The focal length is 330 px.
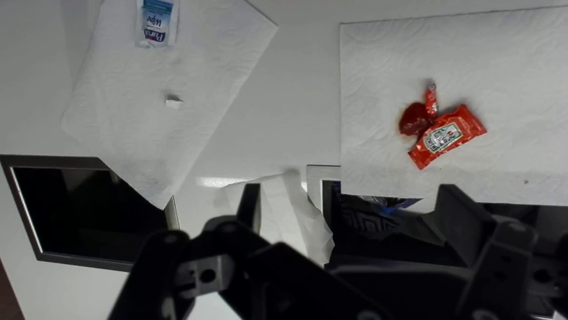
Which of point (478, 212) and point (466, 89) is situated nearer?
point (478, 212)

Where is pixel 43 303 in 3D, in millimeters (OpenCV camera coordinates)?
(-446, 262, 600)

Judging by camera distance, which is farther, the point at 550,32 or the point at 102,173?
the point at 102,173

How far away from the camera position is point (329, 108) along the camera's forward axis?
1.125ft

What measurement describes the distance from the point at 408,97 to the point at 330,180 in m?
0.122

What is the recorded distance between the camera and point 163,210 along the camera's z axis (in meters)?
0.452

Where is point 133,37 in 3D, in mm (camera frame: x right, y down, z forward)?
(-174, -141, 372)

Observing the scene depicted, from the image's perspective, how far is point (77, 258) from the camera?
530mm

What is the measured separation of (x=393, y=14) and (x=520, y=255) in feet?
0.865

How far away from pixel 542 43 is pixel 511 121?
0.225 ft

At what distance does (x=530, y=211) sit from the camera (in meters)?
0.333

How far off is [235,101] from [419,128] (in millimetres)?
197

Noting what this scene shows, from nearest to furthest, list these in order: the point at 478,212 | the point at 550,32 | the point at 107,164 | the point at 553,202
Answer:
the point at 478,212
the point at 550,32
the point at 553,202
the point at 107,164

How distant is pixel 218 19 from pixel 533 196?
363 millimetres

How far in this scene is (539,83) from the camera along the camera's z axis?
288mm

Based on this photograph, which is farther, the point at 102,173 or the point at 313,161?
the point at 102,173

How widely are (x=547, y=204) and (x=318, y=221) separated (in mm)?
229

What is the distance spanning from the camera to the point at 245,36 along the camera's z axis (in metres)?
0.340

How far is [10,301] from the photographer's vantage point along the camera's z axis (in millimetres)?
606

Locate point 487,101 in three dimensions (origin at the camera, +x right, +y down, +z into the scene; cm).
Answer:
(18.7, -5.5, 30.3)

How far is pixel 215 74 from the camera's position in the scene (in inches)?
14.25

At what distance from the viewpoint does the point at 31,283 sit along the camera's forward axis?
589 mm

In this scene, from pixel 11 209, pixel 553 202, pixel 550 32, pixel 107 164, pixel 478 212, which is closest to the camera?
pixel 478 212
